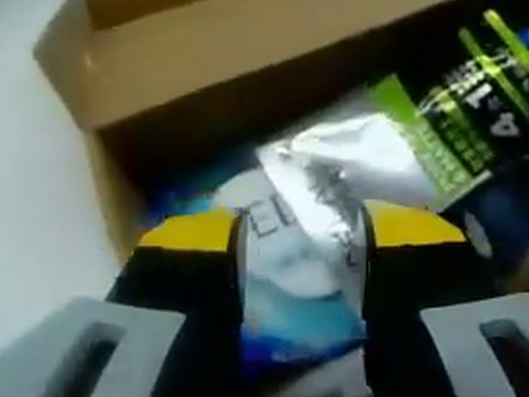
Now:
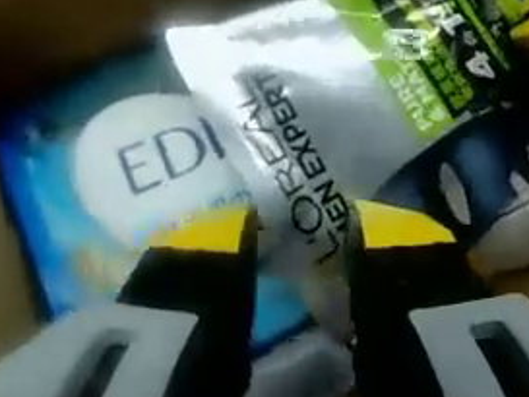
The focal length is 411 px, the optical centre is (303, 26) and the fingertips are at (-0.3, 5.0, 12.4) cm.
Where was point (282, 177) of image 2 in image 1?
[341, 235]
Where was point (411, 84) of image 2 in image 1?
[437, 156]
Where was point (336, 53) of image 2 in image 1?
[379, 137]
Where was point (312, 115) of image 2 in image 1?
[363, 188]
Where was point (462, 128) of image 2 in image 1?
[483, 184]
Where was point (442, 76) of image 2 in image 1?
[464, 147]
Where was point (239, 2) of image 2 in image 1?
[309, 99]
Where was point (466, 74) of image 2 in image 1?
[488, 138]
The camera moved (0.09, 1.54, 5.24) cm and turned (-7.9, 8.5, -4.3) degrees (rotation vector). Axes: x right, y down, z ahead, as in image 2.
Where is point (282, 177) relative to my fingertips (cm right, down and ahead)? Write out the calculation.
Same point in image 1: (341, 235)
Lens distortion: too large to triangulate
Depth by eye ≈ 12.4 cm
Right of the camera ≈ -0.7 cm
Down from the camera ≈ 4.8 cm
Offset = (right, down, depth) − fingertips = (-0.7, 4.8, 12.4) − (-0.3, 5.0, 12.4) = (-0.4, -0.2, 0.0) cm
Between the fingers? yes
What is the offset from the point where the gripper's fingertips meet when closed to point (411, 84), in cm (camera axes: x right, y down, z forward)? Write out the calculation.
Same point in image 1: (437, 156)
Lens distortion: too large to triangulate
Depth by eye ≈ 14.7 cm
Right of the camera = (x − centre x) × depth ÷ focal length = (411 − 303) × 14.7 ÷ 411 = 3.9 cm
Down from the camera = (y − centre y) × depth ÷ focal length = (84 − 26) × 14.7 ÷ 411 = 2.1 cm
Offset = (right, down, depth) − fingertips = (3.9, 2.1, 14.7) − (-0.3, 5.0, 12.4) = (4.2, -2.9, 2.3) cm
Between the fingers? no
